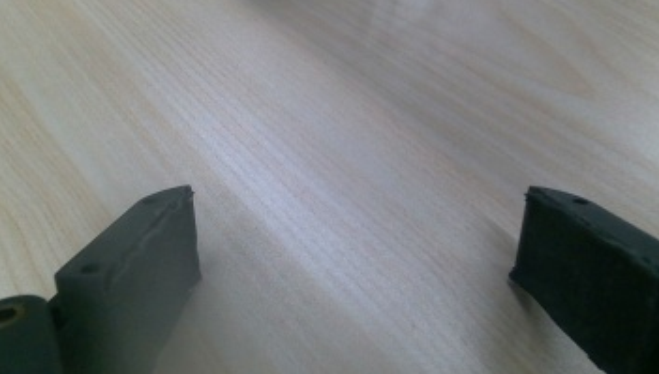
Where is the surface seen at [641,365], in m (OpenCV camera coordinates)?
(0.047, 0.027, 0.063)

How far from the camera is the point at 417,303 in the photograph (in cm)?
10.0

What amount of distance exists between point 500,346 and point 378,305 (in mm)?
29

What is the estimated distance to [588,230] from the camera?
0.231ft

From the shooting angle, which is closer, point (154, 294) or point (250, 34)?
point (154, 294)

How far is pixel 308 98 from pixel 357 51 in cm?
2.6

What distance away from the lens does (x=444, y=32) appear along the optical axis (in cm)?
14.3

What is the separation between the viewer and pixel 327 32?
143 mm

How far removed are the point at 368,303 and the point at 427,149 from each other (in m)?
0.048

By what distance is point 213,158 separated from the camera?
118 mm

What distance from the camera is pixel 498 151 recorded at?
120mm

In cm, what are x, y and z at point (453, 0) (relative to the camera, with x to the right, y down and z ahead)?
(4.6, -6.9, 15.1)

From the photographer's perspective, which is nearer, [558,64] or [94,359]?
[94,359]

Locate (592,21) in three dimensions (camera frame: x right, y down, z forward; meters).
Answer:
(0.094, -0.059, 0.147)

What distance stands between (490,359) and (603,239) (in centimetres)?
4.1

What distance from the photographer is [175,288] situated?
0.262ft

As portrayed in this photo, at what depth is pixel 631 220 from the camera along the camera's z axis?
0.361 ft

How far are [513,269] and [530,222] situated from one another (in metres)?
0.024

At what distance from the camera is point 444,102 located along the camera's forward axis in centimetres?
12.9

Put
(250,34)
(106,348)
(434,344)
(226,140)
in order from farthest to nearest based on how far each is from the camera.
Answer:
(250,34), (226,140), (434,344), (106,348)

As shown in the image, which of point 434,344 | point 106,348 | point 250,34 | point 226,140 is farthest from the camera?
point 250,34

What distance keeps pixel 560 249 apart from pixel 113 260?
3.05 inches
